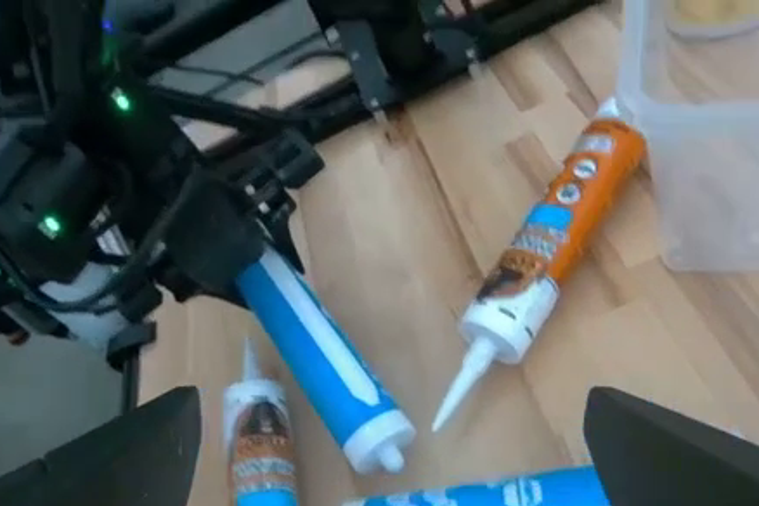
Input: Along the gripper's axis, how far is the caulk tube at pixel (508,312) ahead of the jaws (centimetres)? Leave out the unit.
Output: 23.9
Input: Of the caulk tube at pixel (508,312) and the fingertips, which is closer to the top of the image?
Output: The caulk tube at pixel (508,312)
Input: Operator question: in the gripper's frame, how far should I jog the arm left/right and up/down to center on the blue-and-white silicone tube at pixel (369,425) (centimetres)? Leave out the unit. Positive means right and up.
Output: (0.5, -12.6)
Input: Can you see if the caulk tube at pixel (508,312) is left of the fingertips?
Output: No
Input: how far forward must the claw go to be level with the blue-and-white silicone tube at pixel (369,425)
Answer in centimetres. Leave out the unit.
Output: 19.8
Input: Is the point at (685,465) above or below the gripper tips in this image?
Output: Below
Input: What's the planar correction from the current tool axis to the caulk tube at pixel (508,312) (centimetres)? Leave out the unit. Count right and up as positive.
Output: (9.4, -6.9)
